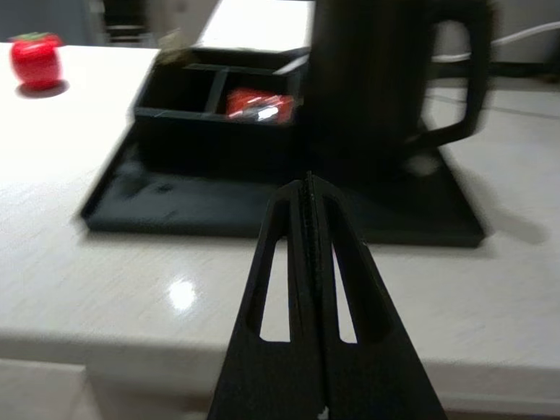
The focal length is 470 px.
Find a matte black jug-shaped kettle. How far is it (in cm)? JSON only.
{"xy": [383, 3], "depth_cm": 36.2}
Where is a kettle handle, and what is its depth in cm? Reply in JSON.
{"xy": [466, 7], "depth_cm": 36.4}
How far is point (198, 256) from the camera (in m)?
0.359
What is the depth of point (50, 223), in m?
0.383
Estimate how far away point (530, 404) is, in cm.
32.4
